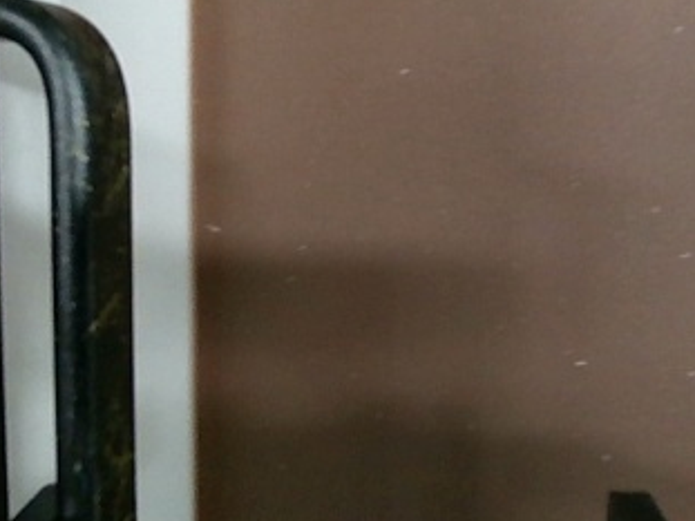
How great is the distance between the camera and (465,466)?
281 millimetres

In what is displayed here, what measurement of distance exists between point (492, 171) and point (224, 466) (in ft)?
0.452

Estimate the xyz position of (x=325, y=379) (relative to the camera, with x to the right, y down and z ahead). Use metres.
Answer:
(-0.007, 0.039, 0.292)

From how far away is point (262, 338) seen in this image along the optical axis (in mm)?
298

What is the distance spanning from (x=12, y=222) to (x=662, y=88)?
0.597 feet

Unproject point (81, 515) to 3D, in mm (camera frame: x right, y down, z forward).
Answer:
(-40, 38, 135)

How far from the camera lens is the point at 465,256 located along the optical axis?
273mm

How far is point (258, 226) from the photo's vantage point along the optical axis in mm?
294

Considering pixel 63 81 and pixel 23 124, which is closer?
pixel 63 81

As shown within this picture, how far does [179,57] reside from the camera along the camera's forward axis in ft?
0.941

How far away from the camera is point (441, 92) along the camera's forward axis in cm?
27.0

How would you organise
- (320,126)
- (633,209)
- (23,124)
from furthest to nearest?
(320,126) > (633,209) > (23,124)

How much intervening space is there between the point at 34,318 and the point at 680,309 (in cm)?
18.0

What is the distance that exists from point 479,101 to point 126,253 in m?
0.160

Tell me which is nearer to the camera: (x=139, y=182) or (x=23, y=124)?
(x=23, y=124)

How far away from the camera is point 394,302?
28.2cm

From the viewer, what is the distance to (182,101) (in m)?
0.291

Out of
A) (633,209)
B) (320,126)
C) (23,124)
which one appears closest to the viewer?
(23,124)

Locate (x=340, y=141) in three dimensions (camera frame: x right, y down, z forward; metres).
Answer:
(-0.002, -0.039, 0.282)

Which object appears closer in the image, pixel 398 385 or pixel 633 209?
pixel 633 209

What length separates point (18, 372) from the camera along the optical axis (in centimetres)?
17.5

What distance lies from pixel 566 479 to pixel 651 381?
41 millimetres

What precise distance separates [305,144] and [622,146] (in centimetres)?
10.1
